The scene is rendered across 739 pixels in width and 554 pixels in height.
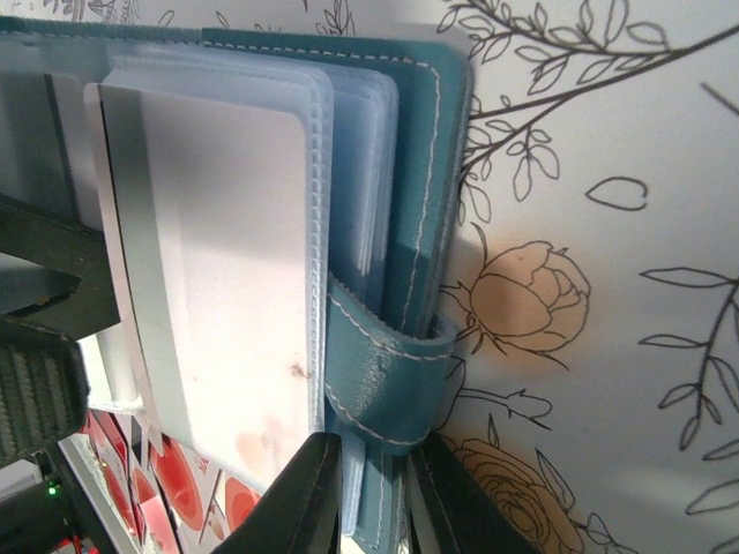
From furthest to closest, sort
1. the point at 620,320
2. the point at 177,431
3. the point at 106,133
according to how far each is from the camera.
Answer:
the point at 177,431
the point at 106,133
the point at 620,320

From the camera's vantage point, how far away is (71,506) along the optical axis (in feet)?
1.438

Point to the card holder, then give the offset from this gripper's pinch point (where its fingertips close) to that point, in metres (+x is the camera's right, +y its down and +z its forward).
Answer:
[422, 140], offset (0.006, -0.055, -0.022)

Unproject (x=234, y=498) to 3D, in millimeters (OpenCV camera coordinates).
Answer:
(-47, 78, 174)

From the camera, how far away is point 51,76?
0.103 m

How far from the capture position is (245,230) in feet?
0.279

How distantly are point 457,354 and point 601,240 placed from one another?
0.102 ft

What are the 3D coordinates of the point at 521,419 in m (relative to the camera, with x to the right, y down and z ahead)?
(0.024, 0.022, 0.077)

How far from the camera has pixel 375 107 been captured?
7.2 cm

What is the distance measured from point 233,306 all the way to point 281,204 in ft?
0.082

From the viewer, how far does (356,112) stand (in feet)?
0.242

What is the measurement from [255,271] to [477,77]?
48 millimetres

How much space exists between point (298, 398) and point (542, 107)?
0.209 ft

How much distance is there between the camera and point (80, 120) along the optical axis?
0.344 feet

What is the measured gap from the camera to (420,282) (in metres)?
0.080

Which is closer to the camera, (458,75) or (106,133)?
(458,75)

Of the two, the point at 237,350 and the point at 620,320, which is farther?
the point at 237,350

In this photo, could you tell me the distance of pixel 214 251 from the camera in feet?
0.299
